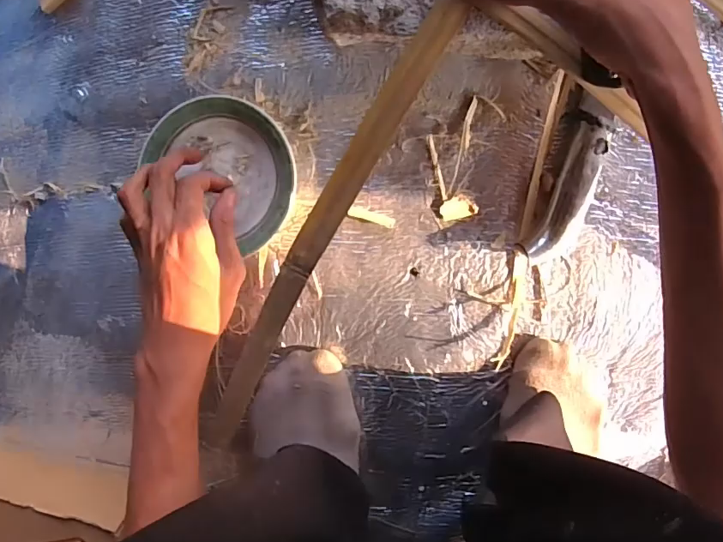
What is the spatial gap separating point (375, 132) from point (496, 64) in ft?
0.439

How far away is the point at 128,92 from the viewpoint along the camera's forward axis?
40.7 cm

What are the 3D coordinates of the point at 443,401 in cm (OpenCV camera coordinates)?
(7.0, 11.0, 43.6)

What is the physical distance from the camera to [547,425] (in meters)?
0.381

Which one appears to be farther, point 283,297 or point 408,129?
point 408,129

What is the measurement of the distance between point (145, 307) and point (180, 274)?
40 mm

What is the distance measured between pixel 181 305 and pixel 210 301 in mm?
20

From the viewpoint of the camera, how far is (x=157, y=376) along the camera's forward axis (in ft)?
1.135

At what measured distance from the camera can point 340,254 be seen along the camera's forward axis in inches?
16.58

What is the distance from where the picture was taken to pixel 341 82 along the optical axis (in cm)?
39.4

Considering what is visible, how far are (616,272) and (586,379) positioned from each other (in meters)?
0.095

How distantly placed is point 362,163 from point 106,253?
26.2 centimetres

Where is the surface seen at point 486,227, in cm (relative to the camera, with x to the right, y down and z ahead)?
(9.8, -3.6, 40.8)

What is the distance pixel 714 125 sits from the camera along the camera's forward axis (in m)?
0.198

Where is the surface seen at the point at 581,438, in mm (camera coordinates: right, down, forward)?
(191, 140, 410)

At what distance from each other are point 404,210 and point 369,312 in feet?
0.287

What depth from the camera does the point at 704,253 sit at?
0.211 m

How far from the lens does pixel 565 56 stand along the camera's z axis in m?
0.293

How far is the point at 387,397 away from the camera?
1.453 ft
